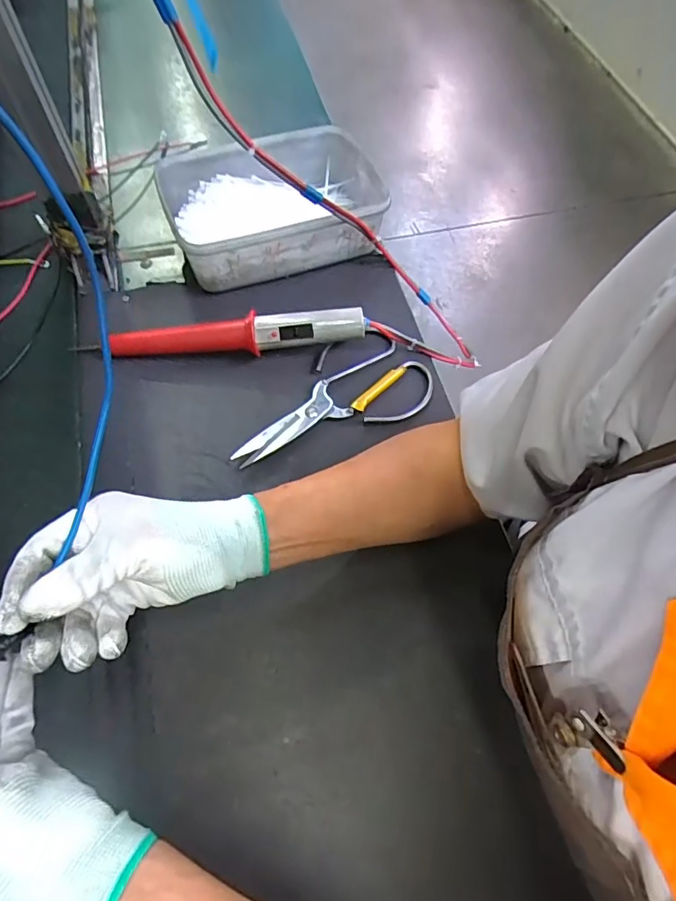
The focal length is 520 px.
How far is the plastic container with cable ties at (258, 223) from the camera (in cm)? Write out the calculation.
Endpoints: (171, 230), (382, 182)
Physical size ≈ 24.0 cm
Size in pixels = sqrt((382 - 171)^2 + (230 - 182)^2) = 216 px
Distance = focal length * physical size / size in pixels = 520 * 24.0 / 216 = 57.8 cm
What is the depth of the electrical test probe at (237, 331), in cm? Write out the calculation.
Endpoints: (110, 337), (366, 331)
Physical size ≈ 24.8 cm
Size in pixels = sqrt((366 - 110)^2 + (337 - 331)^2) = 256 px
Distance = focal length * physical size / size in pixels = 520 * 24.8 / 256 = 50.4 cm
